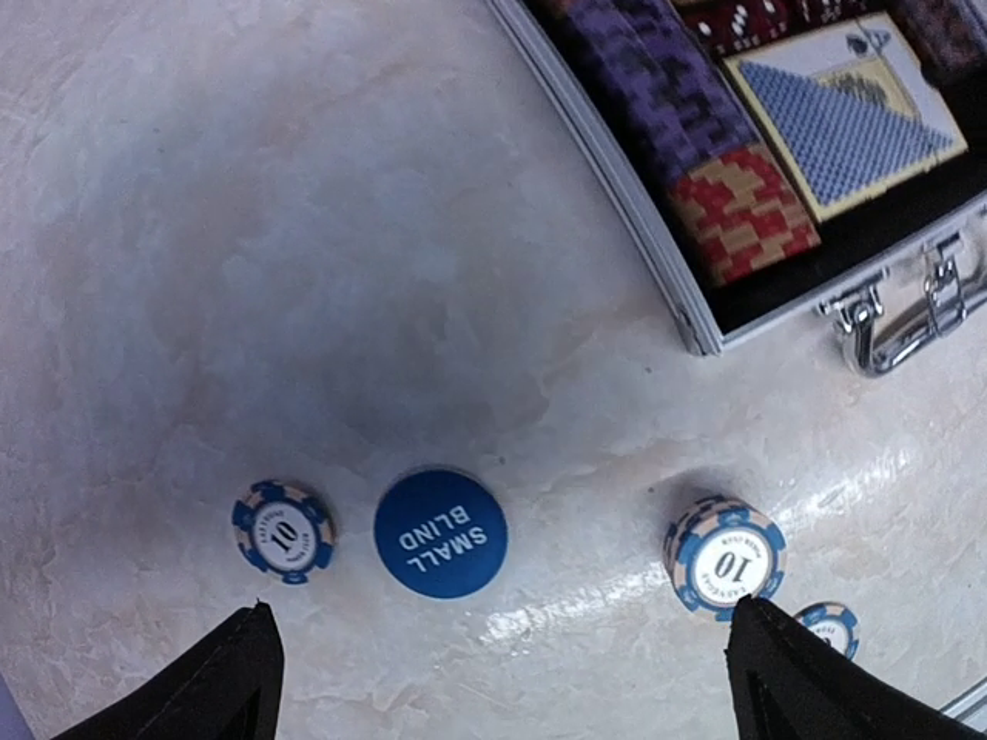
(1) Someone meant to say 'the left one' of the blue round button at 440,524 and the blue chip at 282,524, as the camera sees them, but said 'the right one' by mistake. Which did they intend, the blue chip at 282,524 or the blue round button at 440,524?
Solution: The blue chip.
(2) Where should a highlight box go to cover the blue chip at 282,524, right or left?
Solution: Left.
